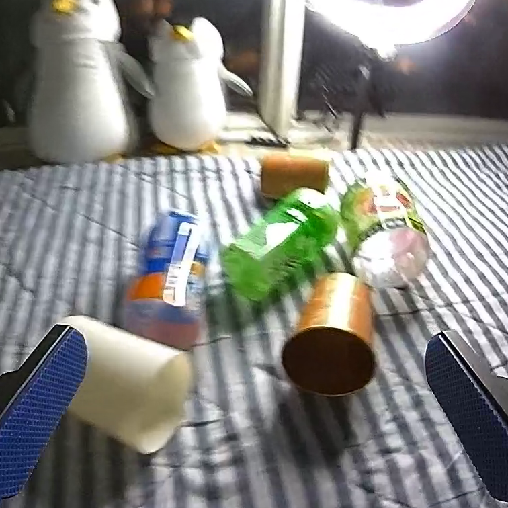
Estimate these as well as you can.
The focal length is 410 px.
Is the green bottle more than 3 centimeters in width?

Yep

Considering the location of the brown paper cup at (x=327, y=357), what displacement along the camera's left/right, up/down and forward/back would the green bottle at (x=301, y=223) need to reach it? No need to be exact.

1 centimeter to the right, 10 centimeters down, 9 centimeters back

